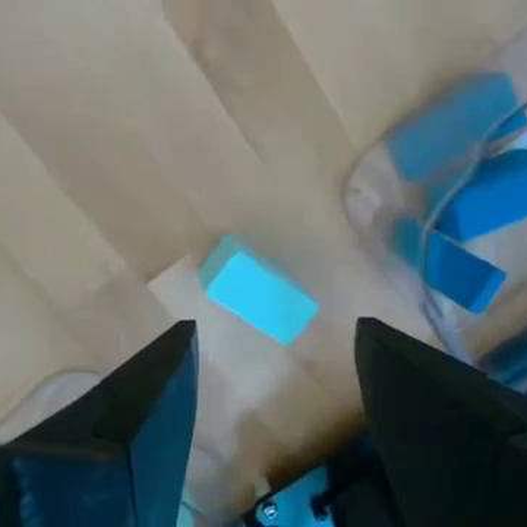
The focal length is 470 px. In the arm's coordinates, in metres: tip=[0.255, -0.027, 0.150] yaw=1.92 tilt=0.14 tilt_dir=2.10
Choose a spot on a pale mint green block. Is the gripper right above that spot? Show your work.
Pale mint green block: at (259, 297)
Where the gripper would land: (209, 203)
Error right in the picture: about 0.023 m
Error up in the picture: about -0.047 m
Picture right, in the arm's axes = (cos(yaw), sin(yaw)) = (cos(1.92), sin(1.92)) = (-0.342, 0.940)
Picture up, in the arm's axes = (-sin(yaw), cos(yaw)) = (-0.940, -0.342)
Move = error right * picture right + error up * picture up = 0.023 * (-0.342, 0.940) + (-0.047) * (-0.940, -0.342) = (0.036, 0.038) m
New position = tip + move = (0.255, -0.027) + (0.036, 0.038) = (0.291, 0.011) m
Distance to move = sqrt(0.036^2 + 0.038^2) = 0.052 m
Lined up (within 0.02 m)? 0.052 >= 0.02, so no
